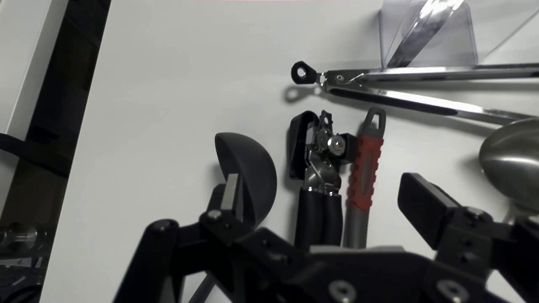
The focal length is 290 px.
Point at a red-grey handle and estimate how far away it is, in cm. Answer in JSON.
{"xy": [366, 168], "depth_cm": 27.2}
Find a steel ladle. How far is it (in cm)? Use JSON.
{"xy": [513, 161], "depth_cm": 24.7}
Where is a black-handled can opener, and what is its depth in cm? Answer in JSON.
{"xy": [320, 176], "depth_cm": 26.2}
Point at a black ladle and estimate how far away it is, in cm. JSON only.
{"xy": [257, 168], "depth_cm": 22.2}
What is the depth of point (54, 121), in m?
0.453
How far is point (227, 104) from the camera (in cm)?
32.7
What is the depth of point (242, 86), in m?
0.332
